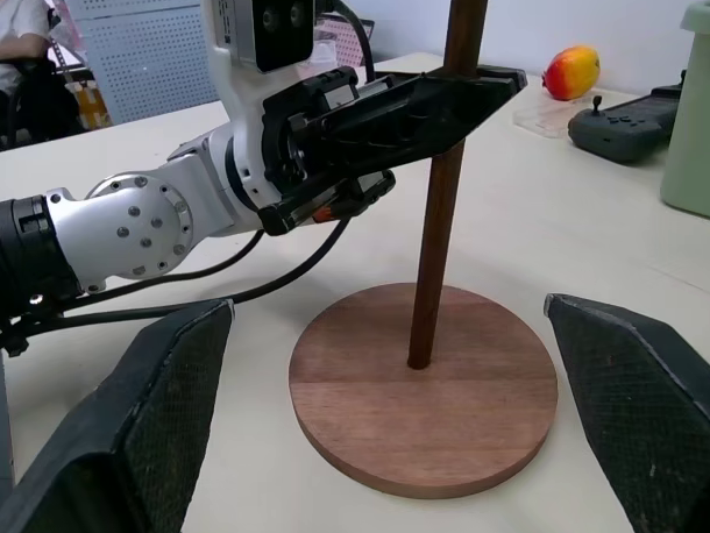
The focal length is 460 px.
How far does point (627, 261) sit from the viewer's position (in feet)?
1.135

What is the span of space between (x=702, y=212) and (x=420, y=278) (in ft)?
1.017

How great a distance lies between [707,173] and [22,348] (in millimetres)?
486

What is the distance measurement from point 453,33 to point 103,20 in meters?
1.184

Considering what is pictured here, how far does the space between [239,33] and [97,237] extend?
121mm

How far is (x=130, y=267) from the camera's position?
236 millimetres

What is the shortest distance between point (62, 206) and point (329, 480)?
18.7 cm

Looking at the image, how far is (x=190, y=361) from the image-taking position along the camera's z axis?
76mm

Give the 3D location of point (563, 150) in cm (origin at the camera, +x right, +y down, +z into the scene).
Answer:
(23.6, -13.1, 52.1)

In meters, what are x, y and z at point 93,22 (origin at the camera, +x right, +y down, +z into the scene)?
(-0.602, -0.563, 1.032)

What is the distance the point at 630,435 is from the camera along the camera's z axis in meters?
0.074

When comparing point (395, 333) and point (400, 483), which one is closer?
point (400, 483)

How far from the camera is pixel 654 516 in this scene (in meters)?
0.068

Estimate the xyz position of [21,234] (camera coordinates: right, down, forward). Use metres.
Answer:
(-0.159, -0.015, 0.211)

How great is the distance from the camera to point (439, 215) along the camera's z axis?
19.8 centimetres

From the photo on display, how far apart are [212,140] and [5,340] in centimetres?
14.2

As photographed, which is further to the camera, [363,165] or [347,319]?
[347,319]

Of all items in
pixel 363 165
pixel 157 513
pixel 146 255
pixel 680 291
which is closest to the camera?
pixel 157 513

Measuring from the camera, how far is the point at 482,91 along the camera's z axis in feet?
0.505

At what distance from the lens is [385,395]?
9.28 inches

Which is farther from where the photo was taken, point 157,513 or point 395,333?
point 395,333

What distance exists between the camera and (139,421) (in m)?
0.059

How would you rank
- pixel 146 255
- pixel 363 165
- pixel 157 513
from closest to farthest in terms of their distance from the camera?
pixel 157 513, pixel 363 165, pixel 146 255
